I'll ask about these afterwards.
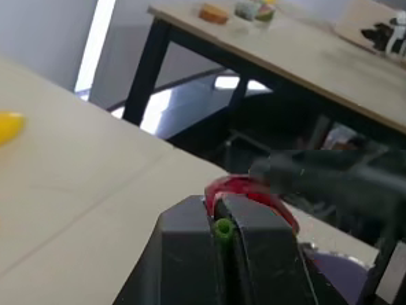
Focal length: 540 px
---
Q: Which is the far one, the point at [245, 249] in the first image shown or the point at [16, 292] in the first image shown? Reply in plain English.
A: It would be the point at [16, 292] in the first image shown.
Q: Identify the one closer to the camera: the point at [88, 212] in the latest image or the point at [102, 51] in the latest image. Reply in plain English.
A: The point at [88, 212] in the latest image is in front.
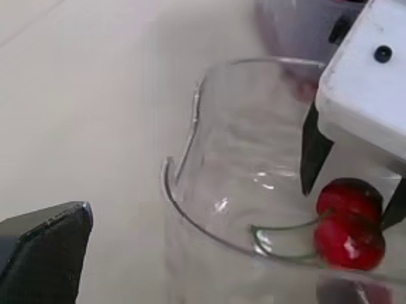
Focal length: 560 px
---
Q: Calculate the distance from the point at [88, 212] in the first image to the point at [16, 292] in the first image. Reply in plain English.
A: I get 13 centimetres.
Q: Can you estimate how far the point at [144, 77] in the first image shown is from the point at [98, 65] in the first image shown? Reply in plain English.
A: I get 12 centimetres.
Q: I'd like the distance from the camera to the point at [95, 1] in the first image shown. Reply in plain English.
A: Around 127 centimetres.
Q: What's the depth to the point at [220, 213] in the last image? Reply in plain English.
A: That's 28 centimetres.
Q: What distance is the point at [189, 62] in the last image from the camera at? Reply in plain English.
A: It's about 38 centimetres away.
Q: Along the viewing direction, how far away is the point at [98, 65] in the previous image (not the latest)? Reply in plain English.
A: Somewhere near 134 centimetres.
